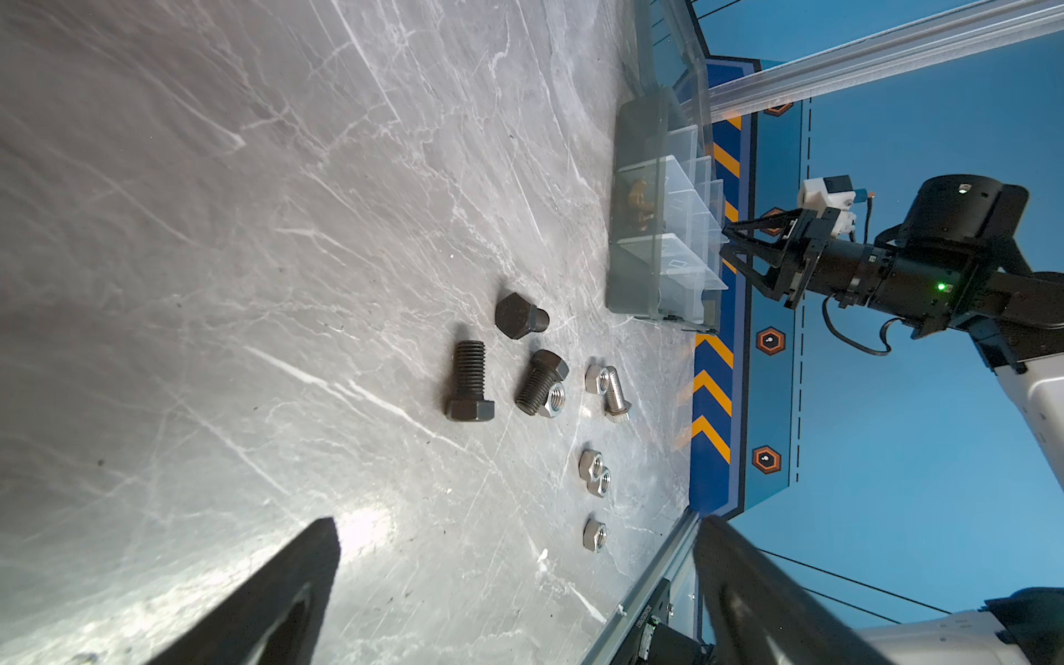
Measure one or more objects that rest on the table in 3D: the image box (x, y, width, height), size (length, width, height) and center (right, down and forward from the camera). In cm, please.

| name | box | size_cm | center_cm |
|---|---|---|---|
| black hex bolt | [447, 340, 48, 82] | [3.7, 1.7, 2.4] | [-3.5, 2.3, 19.8] |

